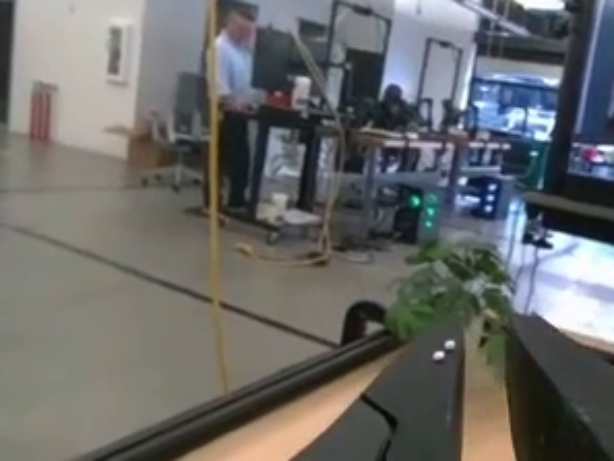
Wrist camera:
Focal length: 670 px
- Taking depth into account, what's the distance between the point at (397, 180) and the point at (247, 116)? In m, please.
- 1.1 m
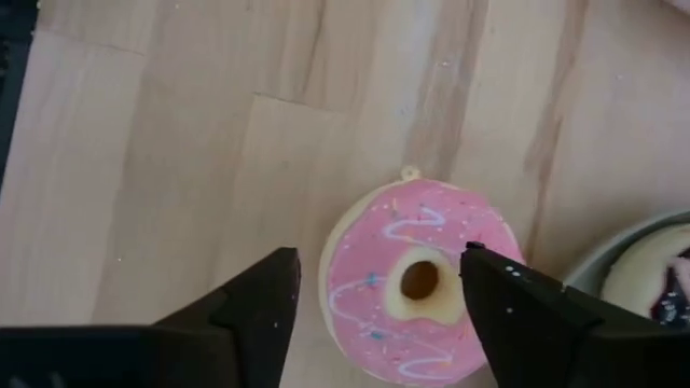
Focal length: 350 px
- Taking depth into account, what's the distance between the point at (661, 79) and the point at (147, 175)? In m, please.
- 0.2 m
